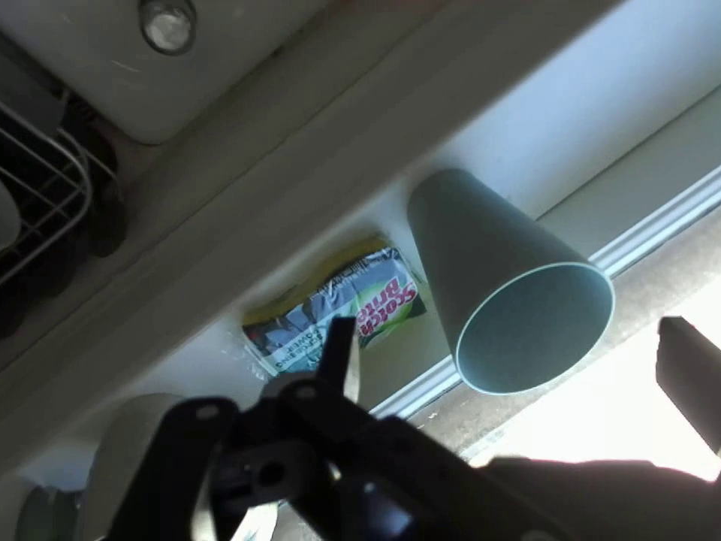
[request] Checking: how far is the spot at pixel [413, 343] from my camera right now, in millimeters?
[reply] 396 mm
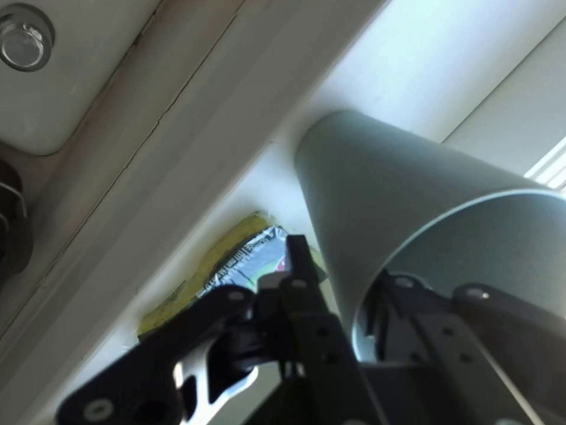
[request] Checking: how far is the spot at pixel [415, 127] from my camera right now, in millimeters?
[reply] 275 mm
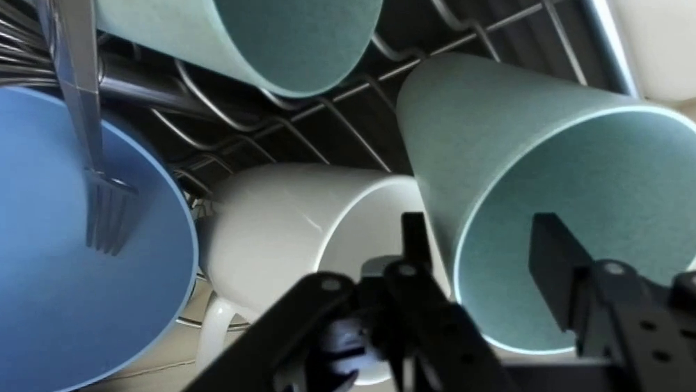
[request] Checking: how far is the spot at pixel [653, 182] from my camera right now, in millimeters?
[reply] 165 mm
